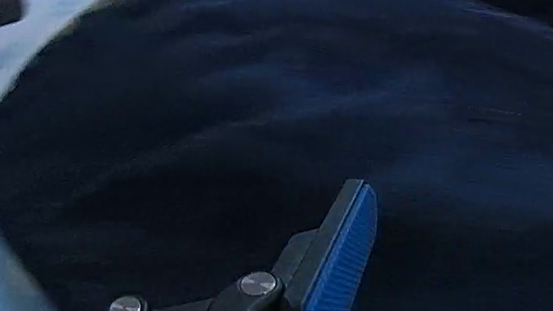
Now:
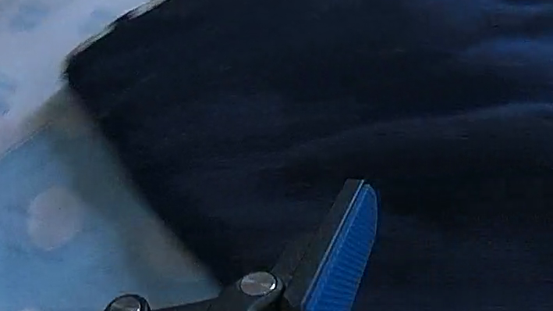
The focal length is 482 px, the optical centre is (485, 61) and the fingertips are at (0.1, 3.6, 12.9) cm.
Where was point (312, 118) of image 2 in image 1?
[94, 161]
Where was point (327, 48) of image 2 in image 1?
[101, 104]
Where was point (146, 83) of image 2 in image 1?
[2, 157]
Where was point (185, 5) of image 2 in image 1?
[23, 92]
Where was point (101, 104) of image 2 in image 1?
out of view
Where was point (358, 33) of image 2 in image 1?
[122, 87]
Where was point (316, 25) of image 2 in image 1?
[96, 87]
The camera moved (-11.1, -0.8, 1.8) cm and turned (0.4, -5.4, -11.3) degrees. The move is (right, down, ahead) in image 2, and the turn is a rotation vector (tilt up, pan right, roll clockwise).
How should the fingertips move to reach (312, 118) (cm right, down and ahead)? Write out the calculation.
Match in image 1: (94, 161)
Lens distortion: too large to triangulate
Depth ≈ 16.5 cm
Right of the camera ≈ -6.2 cm
Down from the camera ≈ 2.0 cm
From the fingertips = (right, down, depth) − fingertips = (-6.2, 2.0, 16.5) − (0.1, 3.6, 12.9) = (-6.3, -1.6, 3.6) cm
Between the fingers? no
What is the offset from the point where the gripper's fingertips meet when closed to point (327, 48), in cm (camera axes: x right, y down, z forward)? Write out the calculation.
Match in image 1: (101, 104)
Lens distortion: too large to triangulate
Depth ≈ 18.1 cm
Right of the camera ≈ -6.2 cm
Down from the camera ≈ -0.5 cm
From the fingertips = (right, down, depth) − fingertips = (-6.2, -0.5, 18.1) − (0.1, 3.6, 12.9) = (-6.3, -4.1, 5.2) cm
Between the fingers? no
